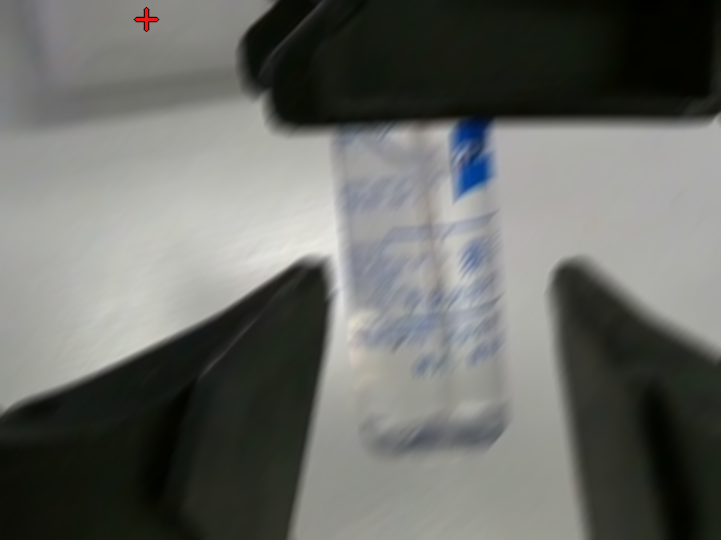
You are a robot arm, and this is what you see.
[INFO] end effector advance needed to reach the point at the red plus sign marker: 161 millimeters.
